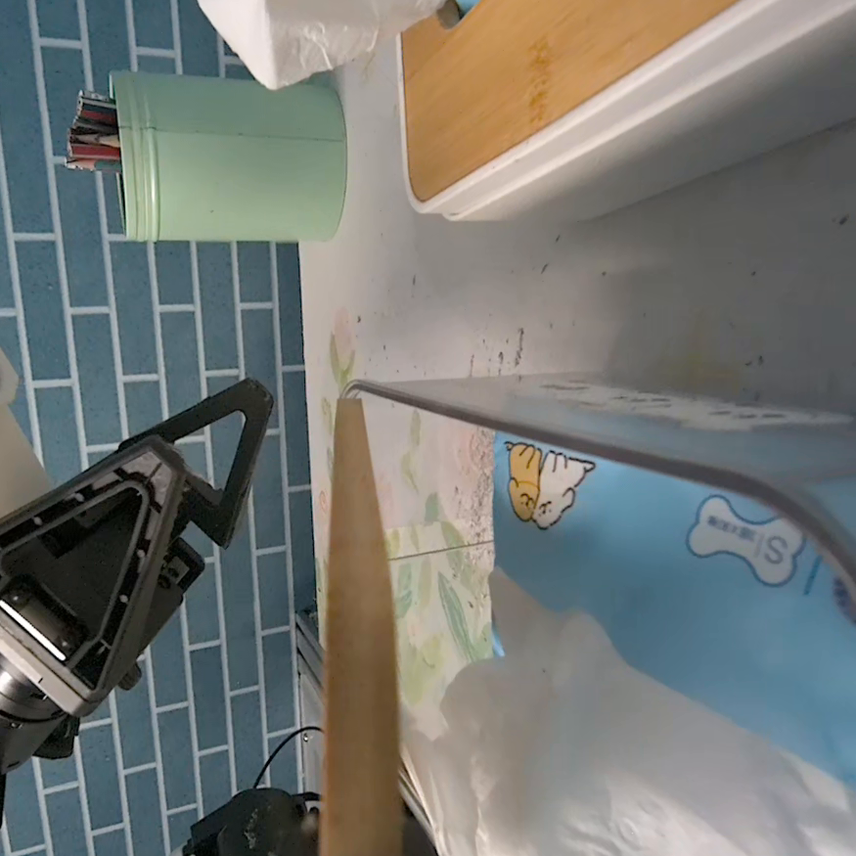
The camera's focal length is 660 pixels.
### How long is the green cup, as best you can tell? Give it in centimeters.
about 15.4 centimeters

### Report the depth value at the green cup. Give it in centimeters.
about 44.6 centimeters

